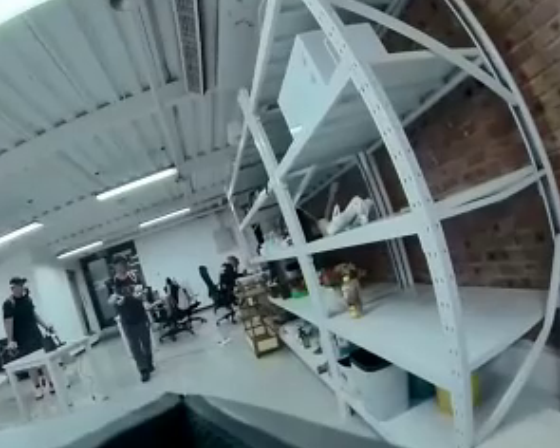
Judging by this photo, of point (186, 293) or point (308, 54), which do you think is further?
point (186, 293)

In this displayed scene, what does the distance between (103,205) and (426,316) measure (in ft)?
15.456

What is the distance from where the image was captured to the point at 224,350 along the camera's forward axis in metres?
3.393

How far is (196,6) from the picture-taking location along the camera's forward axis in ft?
4.931

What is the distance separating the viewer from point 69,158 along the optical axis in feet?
9.079

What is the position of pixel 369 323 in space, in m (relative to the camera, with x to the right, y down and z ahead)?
(0.415, 0.434, 1.282)

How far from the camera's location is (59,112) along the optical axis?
2.047 meters

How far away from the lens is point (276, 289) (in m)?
2.684

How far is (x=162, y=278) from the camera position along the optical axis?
191.32 inches

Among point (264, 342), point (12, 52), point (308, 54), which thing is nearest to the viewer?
point (308, 54)

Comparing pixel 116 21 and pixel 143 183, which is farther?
pixel 143 183

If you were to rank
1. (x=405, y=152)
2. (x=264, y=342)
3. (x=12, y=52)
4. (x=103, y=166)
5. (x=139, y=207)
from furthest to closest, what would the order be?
(x=139, y=207)
(x=103, y=166)
(x=264, y=342)
(x=12, y=52)
(x=405, y=152)

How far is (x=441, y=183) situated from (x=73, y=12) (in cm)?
233.2

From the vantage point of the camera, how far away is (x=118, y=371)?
3.326 metres

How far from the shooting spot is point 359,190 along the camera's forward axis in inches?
78.90

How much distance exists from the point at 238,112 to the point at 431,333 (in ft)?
11.359

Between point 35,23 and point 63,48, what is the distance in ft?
1.027

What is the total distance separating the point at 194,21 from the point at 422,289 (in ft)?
6.825

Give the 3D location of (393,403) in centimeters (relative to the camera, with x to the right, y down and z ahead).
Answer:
(53.1, 73.7, 112.5)

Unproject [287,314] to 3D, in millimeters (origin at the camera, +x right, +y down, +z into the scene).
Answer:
(113, 997, 3164)

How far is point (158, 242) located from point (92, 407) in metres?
3.287

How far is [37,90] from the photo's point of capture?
165.6 cm

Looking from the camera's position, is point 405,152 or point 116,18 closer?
point 405,152
